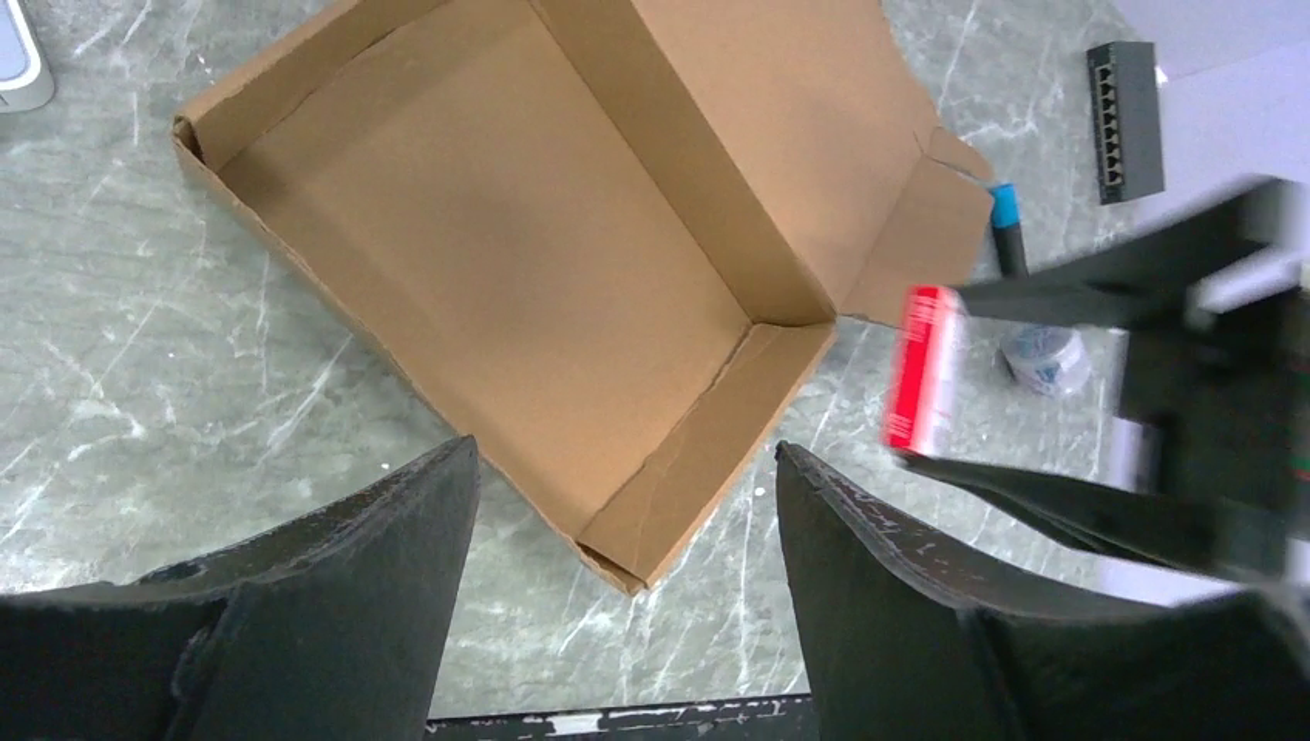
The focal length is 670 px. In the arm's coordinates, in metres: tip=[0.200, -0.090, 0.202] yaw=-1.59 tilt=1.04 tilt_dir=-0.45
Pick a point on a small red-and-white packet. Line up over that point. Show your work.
Small red-and-white packet: at (916, 425)
Where the gripper would land: (397, 413)
Gap right in the image ≈ 0.152 m
Gap up in the image ≈ 0.000 m
Image right, in the arm's axes = (cos(yaw), sin(yaw)) = (cos(-1.59), sin(-1.59)) = (-0.019, -1.000)
Image up, in the arm's axes = (-sin(yaw), cos(yaw)) = (1.000, -0.019)
Move = gap right × image right + gap up × image up = 0.152 × (-0.019, -1.000) + 0.000 × (1.000, -0.019) = (-0.003, -0.152) m
Target = tip + move = (0.200, -0.090) + (-0.003, -0.152) = (0.197, -0.242) m
Distance to move = √((-0.003)² + (-0.152)²) = 0.152 m
Lined up already (within 0.02 m)? 0.152 ≥ 0.02, so no
